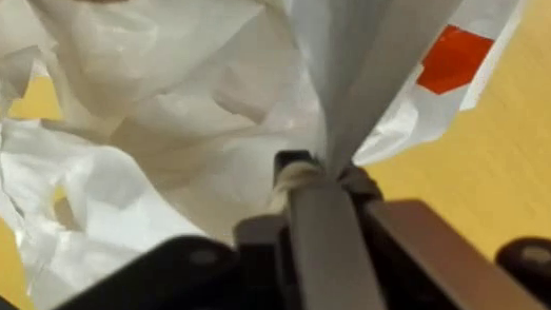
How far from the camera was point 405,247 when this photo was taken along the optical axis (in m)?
0.128

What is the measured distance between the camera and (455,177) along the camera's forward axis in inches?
21.58

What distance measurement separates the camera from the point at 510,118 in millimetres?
500

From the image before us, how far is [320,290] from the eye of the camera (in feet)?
0.352

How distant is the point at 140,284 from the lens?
0.112 m

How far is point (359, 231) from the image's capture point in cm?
12.9

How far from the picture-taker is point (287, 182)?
156 mm

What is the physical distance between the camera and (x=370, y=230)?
5.44 inches

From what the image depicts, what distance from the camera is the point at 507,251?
0.439 ft
